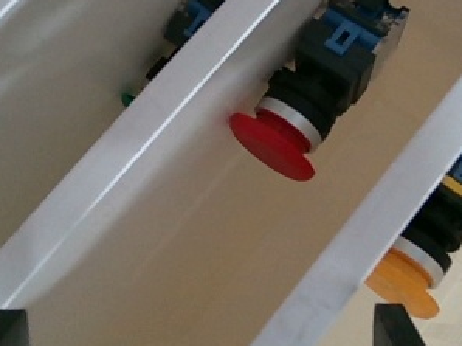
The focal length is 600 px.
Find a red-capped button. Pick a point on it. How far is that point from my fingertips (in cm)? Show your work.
Where the fingertips would meet: pixel (204, 321), depth ≈ 16.4 cm
Red-capped button: pixel (273, 146), depth ≈ 22.2 cm
Forward = object depth − fingertip depth = 22.2 − 16.4 = 5.8 cm
Right of the fingertips ≈ 2.2 cm
Down from the fingertips ≈ -4.3 cm
Straight-line distance = √(forward² + right² + down²) = √(5.8² + 2.2² + (-4.3)²) = 7.5 cm
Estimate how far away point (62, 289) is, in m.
0.186
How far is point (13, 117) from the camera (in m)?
0.230
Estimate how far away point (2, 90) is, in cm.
21.3
